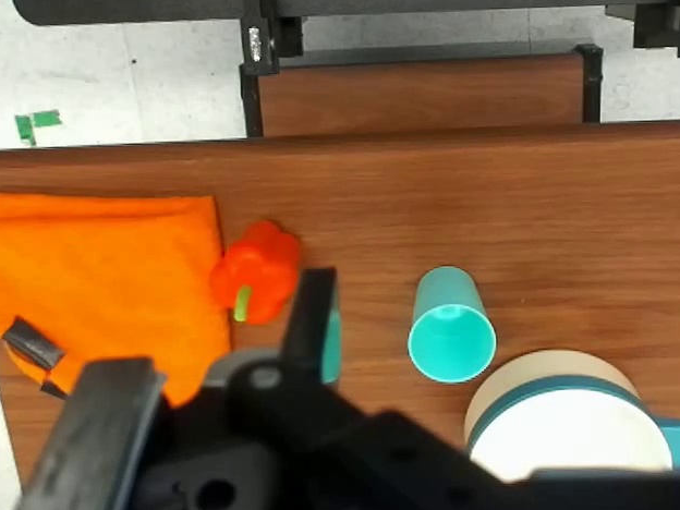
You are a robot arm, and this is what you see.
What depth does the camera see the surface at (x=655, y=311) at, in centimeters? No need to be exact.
about 51 cm
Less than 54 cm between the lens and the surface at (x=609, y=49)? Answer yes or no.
no
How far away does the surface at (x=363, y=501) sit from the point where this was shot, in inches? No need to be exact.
about 4 in
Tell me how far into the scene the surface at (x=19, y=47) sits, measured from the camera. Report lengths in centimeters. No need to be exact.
about 123 cm
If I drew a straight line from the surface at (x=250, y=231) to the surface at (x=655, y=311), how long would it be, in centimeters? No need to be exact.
about 26 cm
